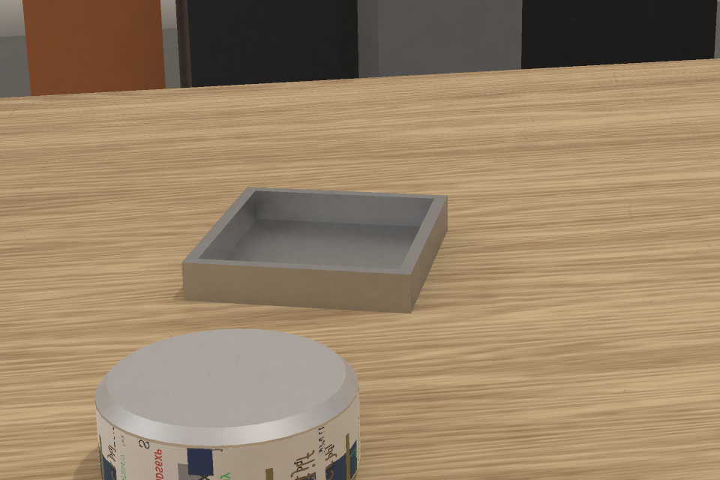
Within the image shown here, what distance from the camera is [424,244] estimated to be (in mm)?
678

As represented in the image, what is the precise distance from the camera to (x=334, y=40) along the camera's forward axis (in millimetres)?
2553

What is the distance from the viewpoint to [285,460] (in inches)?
18.90

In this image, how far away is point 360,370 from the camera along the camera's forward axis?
1.963 feet

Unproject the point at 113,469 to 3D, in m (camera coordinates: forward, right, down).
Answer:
(0.495, -0.077, 0.072)

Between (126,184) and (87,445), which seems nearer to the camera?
(87,445)

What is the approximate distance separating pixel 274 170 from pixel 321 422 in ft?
1.219

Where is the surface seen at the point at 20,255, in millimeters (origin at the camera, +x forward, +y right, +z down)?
(726, -155, 7)

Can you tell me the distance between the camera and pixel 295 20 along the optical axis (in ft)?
8.309

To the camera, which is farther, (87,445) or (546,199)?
(546,199)

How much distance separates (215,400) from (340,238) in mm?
245

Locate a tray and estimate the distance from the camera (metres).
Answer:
(322,241), 0.726 metres

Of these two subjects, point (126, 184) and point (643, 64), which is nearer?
point (126, 184)

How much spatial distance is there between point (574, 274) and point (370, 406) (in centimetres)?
15.8

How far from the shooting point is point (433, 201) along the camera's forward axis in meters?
0.734

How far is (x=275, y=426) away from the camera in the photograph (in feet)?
1.570

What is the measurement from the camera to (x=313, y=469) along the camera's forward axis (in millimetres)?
488

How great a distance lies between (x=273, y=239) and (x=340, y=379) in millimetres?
231
